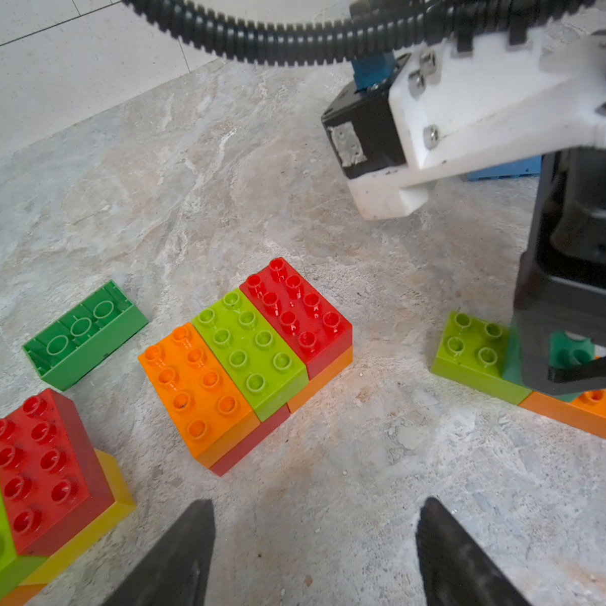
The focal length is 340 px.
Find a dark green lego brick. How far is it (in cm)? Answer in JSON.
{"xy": [75, 344], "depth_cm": 21.3}
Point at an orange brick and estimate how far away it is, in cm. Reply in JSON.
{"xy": [210, 411], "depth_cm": 15.6}
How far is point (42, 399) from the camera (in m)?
0.169
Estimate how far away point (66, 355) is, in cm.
20.7
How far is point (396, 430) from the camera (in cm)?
17.9
